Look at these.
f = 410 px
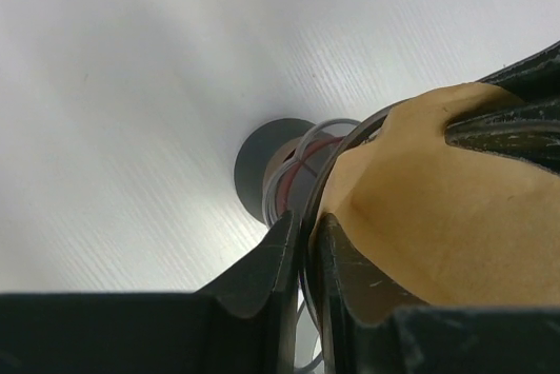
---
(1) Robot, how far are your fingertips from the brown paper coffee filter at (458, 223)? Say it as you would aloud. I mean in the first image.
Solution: Sixty-nine millimetres.
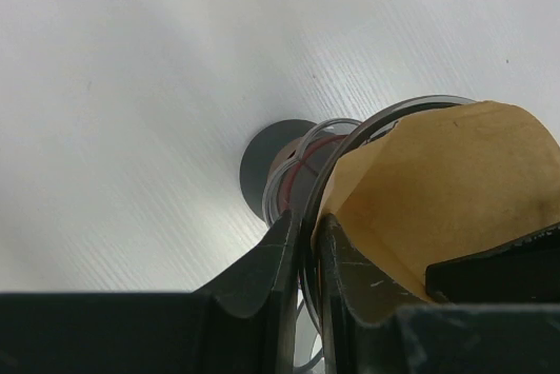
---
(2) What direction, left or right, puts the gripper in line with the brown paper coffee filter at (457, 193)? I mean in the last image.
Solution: Right.
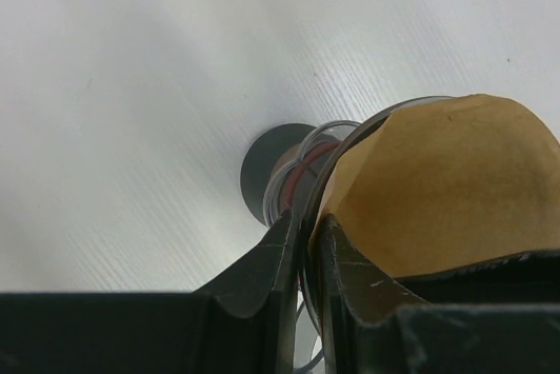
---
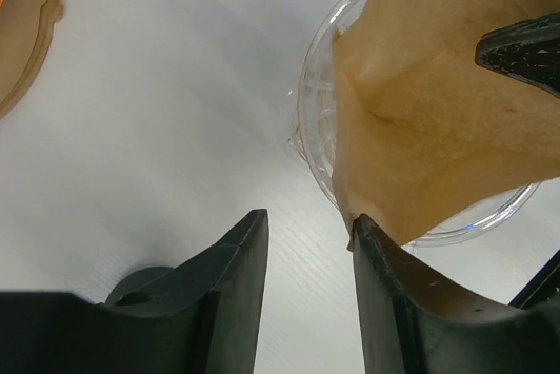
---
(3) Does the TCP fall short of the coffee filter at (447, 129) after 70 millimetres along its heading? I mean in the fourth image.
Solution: No.
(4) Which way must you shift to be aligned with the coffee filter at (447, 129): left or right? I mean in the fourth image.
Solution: Right.
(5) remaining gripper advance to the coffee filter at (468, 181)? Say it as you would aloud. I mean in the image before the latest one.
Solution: Twenty-three millimetres.
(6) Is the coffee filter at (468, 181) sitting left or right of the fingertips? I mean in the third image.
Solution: Right.
